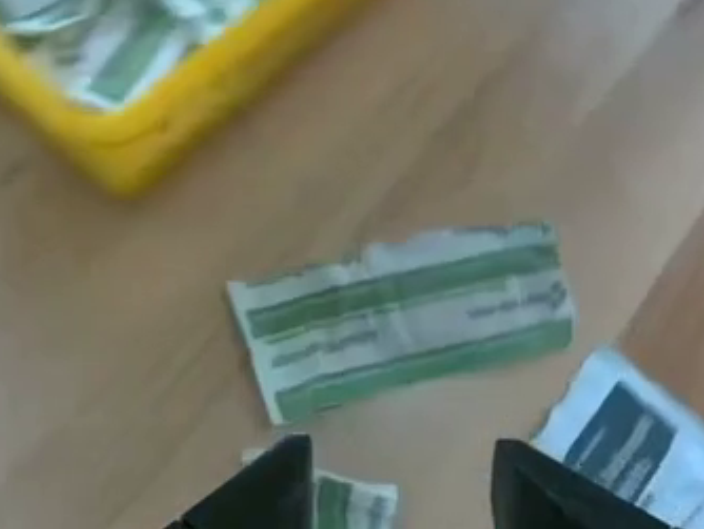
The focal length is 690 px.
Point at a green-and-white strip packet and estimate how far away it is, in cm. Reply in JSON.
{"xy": [450, 304], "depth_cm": 16.6}
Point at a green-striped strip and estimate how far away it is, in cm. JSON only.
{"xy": [346, 386], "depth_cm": 15.7}
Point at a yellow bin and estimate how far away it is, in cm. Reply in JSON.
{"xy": [125, 144], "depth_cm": 9.9}
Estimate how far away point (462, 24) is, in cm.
18.9
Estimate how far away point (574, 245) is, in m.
0.183
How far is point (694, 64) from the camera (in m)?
0.209
